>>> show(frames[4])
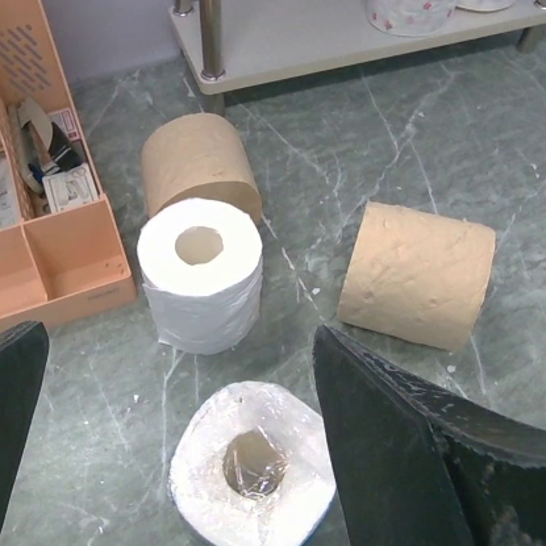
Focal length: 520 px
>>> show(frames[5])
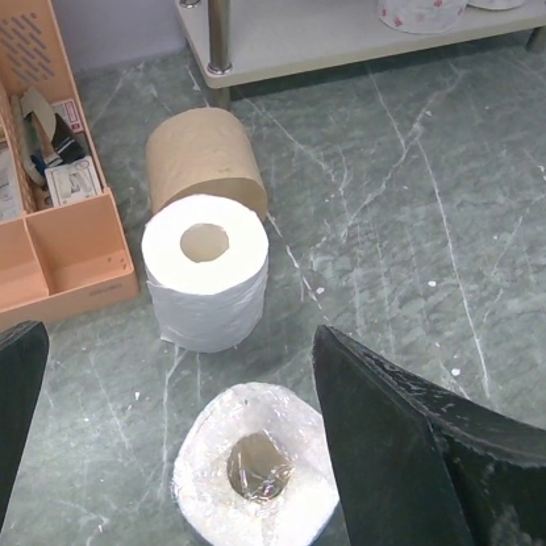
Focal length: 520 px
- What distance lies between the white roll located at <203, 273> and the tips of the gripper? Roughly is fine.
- 264 millimetres
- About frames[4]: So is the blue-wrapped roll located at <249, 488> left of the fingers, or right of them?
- right
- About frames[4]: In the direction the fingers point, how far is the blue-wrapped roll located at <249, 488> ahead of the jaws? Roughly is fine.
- 21 millimetres
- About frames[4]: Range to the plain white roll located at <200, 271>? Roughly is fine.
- 419 millimetres
